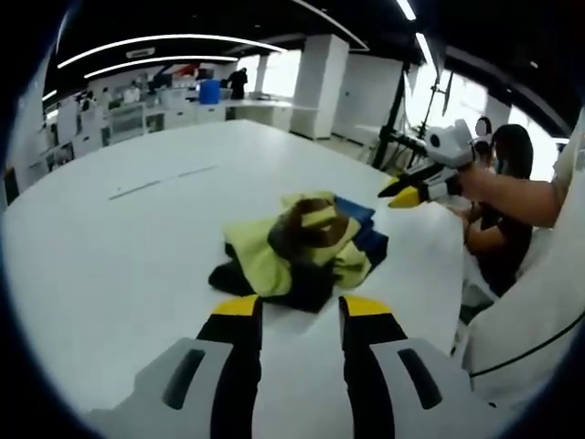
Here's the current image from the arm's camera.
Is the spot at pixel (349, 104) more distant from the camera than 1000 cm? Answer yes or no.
no
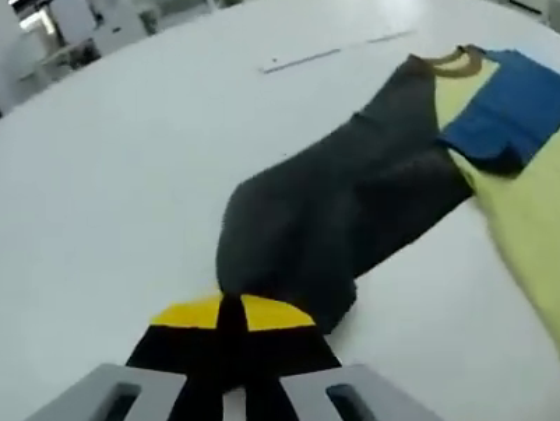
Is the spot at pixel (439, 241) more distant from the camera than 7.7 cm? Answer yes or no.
yes
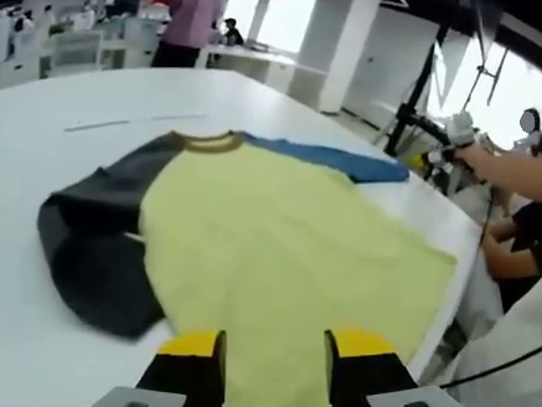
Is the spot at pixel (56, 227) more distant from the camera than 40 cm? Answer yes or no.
no
